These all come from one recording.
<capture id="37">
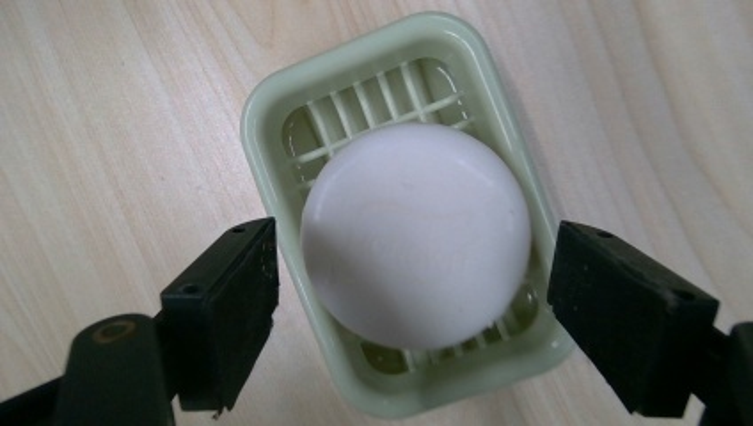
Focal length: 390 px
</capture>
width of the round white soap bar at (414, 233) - 2.4 in
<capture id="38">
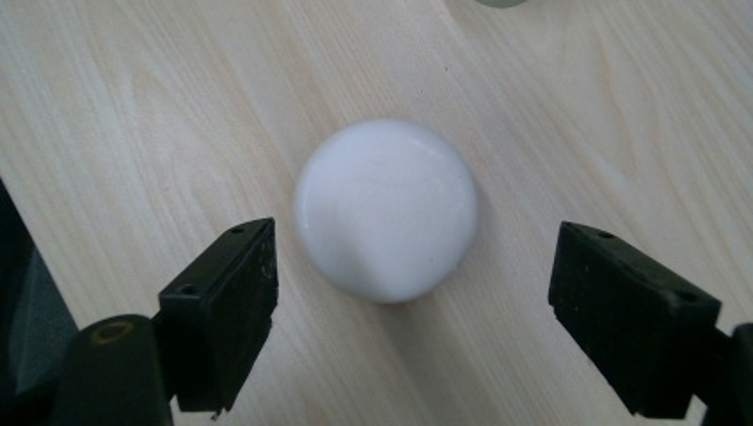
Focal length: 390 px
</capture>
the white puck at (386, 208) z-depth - 5.2 in
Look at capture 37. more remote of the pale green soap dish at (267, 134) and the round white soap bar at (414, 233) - the pale green soap dish
